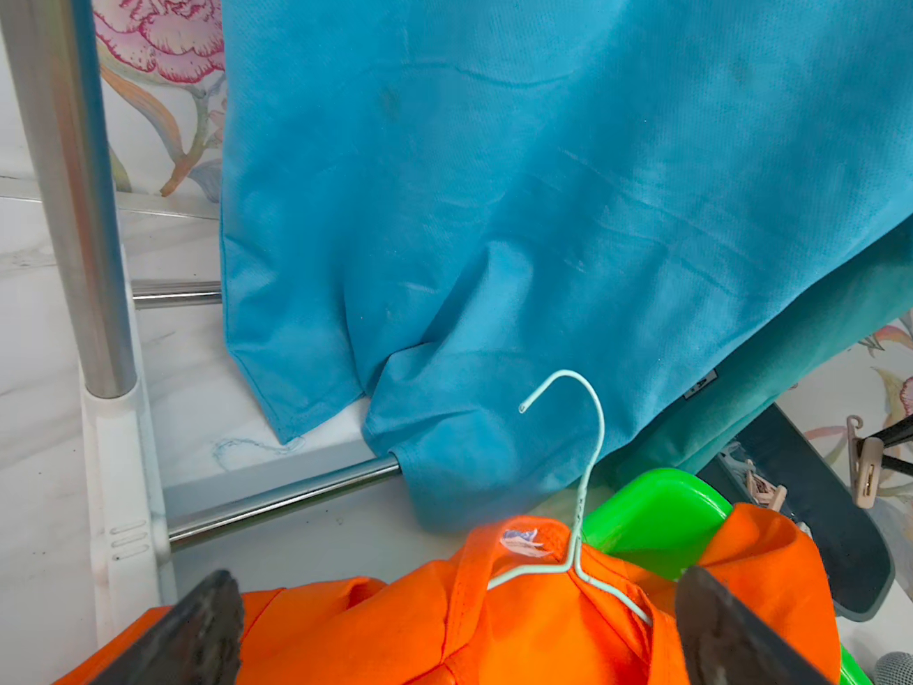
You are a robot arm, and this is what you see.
In which lateral direction, left or right, does the orange t-shirt seen at (427, 665) sit relative to the gripper?
left
How long is a straight line from the fingertips to the green tray seen at (655, 526)?
about 30.3 cm
Homework: in the wrist camera image, how far above or below the gripper axis is the orange t-shirt seen at (427, 665)?
down 9.8 cm
